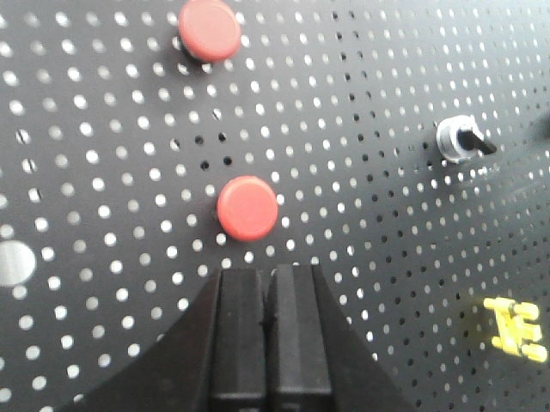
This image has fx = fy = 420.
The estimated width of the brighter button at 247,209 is 3.8 centimetres.
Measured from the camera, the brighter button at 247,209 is 25.0 centimetres away.
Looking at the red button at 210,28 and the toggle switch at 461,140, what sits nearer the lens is the red button.
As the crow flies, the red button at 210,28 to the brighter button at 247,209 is 10.8 centimetres.
